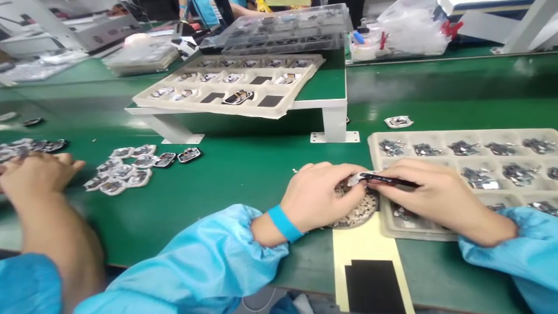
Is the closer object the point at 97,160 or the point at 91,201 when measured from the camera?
the point at 91,201

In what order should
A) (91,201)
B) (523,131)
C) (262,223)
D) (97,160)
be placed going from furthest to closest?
1. (97,160)
2. (91,201)
3. (523,131)
4. (262,223)

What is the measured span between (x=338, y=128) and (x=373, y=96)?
0.50 meters

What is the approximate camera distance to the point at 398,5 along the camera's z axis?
0.51 meters

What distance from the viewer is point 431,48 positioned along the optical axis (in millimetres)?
578

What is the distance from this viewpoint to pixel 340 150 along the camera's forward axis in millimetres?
486

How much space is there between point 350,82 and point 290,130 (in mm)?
406

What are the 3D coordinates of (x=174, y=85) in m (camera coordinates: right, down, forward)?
(-0.197, -0.184, 0.428)

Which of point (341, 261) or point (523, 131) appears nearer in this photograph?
point (341, 261)

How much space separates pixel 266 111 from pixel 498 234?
323 millimetres

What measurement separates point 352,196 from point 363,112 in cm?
65.9

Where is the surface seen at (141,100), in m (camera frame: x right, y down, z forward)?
(-0.245, -0.136, 0.413)

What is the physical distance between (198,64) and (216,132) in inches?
8.09

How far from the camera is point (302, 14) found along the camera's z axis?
50.6 cm

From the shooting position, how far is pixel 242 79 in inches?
15.71

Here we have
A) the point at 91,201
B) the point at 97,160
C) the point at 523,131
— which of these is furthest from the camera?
the point at 97,160

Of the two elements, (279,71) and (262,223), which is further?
(279,71)

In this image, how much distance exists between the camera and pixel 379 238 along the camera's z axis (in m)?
0.30

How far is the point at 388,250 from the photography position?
290 mm

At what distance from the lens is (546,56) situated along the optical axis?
1.679 feet

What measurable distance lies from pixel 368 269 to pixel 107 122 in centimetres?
131.6

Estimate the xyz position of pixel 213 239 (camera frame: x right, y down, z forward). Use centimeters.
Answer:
(-7.6, 12.7, 28.0)

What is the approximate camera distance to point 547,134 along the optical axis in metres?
0.32
